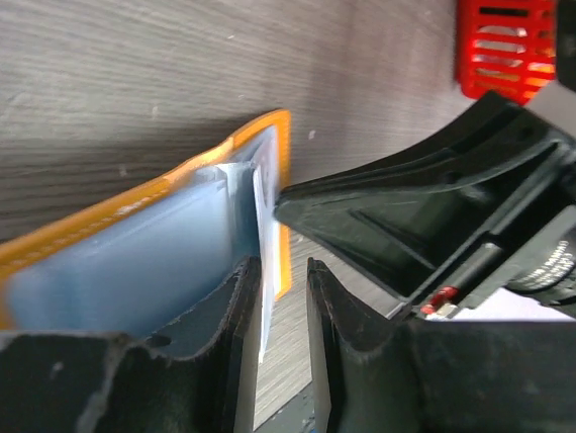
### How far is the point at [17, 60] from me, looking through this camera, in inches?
4 inches.

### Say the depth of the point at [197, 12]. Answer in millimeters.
138 millimeters.

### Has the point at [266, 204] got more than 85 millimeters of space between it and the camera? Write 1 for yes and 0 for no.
1

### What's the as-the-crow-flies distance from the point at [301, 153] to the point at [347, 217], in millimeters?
50 millimeters.

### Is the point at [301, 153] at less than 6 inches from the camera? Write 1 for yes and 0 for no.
0

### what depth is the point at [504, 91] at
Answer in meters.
0.38 meters.

